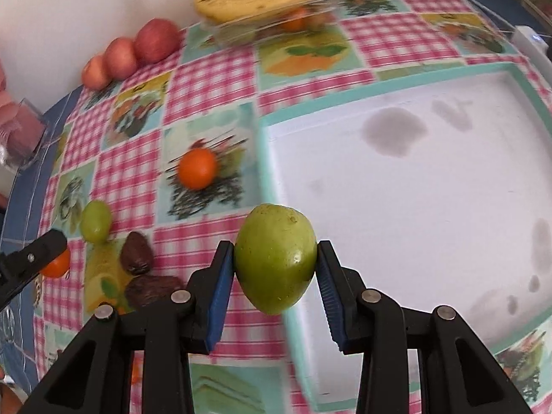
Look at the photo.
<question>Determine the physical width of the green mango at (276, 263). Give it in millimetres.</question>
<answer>34 millimetres</answer>
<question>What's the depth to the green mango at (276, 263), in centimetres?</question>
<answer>9.8 centimetres</answer>
